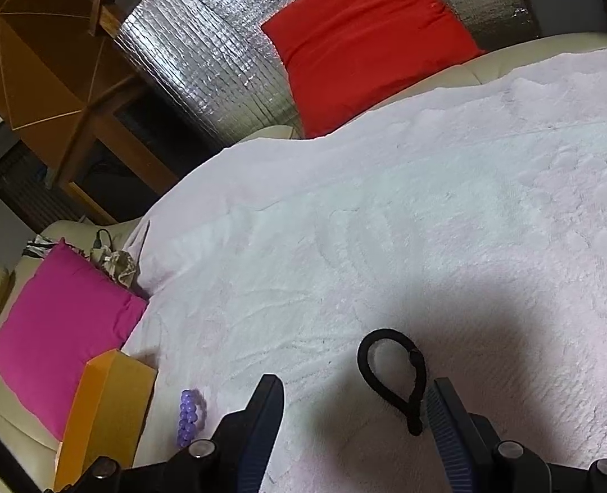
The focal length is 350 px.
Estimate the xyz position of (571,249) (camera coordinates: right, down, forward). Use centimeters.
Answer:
(14.8, -0.3, 15.1)

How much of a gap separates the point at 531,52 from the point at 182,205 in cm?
68.9

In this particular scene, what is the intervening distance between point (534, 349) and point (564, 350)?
1.6cm

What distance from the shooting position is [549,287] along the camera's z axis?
0.485 feet

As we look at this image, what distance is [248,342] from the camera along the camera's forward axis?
0.970 feet

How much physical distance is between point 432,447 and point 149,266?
0.716 m

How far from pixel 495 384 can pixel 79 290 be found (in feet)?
2.568

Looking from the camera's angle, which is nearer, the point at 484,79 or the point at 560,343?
the point at 560,343

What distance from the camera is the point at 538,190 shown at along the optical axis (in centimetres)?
19.2

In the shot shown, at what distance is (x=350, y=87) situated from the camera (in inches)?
25.12

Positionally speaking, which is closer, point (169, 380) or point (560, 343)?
point (560, 343)

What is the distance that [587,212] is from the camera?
156 millimetres

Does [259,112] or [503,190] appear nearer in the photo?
[503,190]

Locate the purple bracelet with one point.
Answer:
(189, 415)

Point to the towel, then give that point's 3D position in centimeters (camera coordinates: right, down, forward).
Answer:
(571, 233), at (15.3, -1.3, 15.7)

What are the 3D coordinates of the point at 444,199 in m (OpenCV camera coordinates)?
(0.106, -0.038, 0.248)

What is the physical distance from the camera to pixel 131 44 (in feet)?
2.815

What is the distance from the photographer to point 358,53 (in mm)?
621

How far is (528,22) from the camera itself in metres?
0.584

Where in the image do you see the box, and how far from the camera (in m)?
[107,419], 0.313 m
